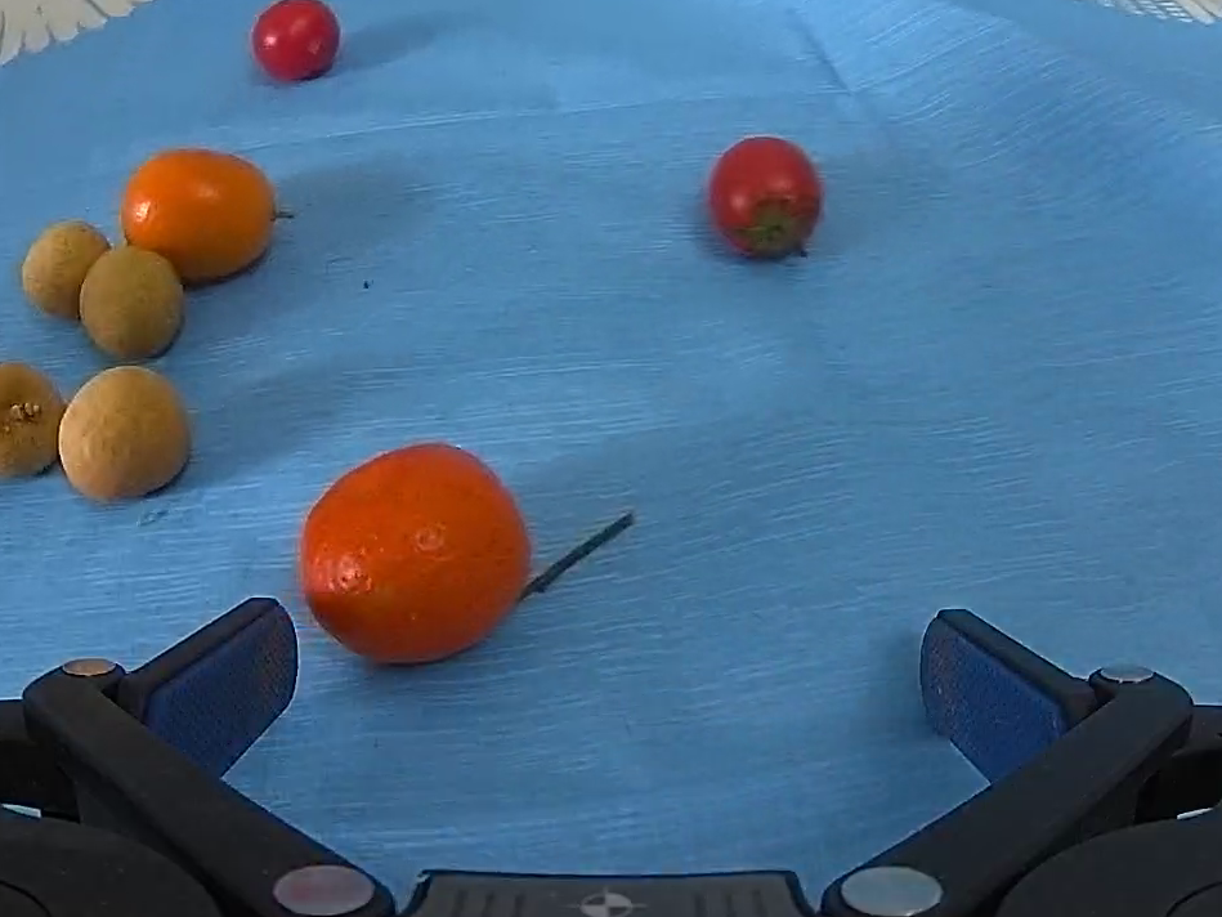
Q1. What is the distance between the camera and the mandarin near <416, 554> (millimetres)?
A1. ~135 millimetres

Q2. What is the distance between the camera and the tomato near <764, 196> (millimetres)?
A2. ~223 millimetres

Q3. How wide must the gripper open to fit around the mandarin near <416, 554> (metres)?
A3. ~0.035 metres

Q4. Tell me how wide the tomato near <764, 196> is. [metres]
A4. ~0.028 metres

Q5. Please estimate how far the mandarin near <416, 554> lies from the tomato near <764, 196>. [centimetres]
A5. ~12.8 centimetres

